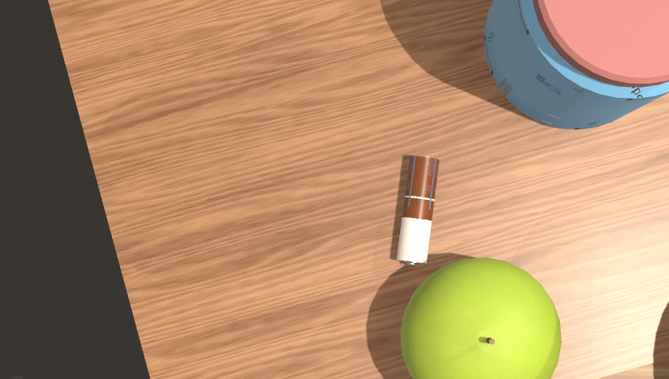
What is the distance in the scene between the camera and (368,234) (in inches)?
28.04

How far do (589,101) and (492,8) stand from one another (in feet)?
0.323

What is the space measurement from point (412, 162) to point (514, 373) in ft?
0.382

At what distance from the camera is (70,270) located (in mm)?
1437

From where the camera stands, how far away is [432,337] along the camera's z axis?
65.0 cm

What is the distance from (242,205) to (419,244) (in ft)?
0.285

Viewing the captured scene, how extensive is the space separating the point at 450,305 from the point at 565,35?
142 mm

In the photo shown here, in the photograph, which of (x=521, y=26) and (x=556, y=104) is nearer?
(x=521, y=26)

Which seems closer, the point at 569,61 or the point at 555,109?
the point at 569,61

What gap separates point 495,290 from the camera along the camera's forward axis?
650 mm

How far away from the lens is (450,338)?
2.119 ft

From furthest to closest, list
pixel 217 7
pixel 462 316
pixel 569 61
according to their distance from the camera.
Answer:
pixel 217 7 → pixel 462 316 → pixel 569 61

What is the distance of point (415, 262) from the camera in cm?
69.8

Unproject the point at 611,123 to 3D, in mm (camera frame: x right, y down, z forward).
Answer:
(133, -32, 717)

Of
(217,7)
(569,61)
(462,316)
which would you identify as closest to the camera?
(569,61)

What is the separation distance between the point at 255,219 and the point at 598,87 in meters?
0.199

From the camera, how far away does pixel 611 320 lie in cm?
71.1

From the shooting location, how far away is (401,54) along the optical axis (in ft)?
2.353

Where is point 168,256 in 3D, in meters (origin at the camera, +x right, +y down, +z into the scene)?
(-0.079, 0.032, 0.710)

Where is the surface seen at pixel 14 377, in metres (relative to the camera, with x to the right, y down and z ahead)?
(-0.307, 0.181, 1.430)

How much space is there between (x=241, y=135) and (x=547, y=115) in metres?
0.145

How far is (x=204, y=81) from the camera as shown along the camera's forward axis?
2.347 ft
